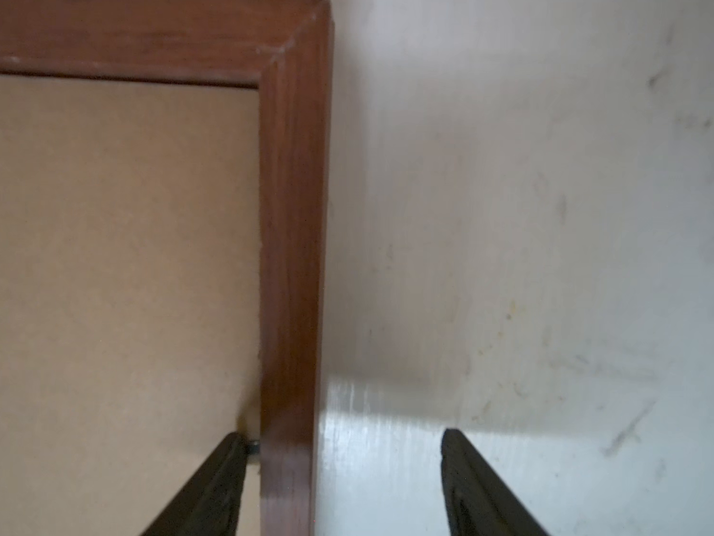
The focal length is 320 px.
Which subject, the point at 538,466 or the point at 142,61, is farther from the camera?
the point at 538,466

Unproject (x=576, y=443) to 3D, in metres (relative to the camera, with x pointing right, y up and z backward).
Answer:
(0.070, -0.053, -0.107)

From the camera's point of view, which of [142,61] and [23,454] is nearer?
[142,61]

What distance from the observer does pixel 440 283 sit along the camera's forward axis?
0.312 ft

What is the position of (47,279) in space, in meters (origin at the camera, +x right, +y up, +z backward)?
(-0.088, -0.003, -0.087)

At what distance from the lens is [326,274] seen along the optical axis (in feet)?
0.308

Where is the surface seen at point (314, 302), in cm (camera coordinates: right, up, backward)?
(-1.1, -0.8, -8.2)

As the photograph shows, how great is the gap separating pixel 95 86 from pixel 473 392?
0.432 feet

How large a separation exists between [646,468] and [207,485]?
13.5cm

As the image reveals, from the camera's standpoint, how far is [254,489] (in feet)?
0.342

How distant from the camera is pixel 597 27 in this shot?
83 millimetres

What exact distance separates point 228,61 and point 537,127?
0.078 metres

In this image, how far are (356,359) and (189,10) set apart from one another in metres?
0.092

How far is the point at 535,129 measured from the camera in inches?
3.43

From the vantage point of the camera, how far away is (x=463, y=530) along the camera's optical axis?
8.5cm

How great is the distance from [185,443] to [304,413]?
0.147ft

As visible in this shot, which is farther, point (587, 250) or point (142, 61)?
point (587, 250)

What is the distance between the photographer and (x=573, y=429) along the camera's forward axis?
0.106 metres

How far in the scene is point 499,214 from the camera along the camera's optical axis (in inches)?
3.60

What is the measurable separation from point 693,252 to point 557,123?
2.10 inches

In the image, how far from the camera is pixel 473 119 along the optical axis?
86mm
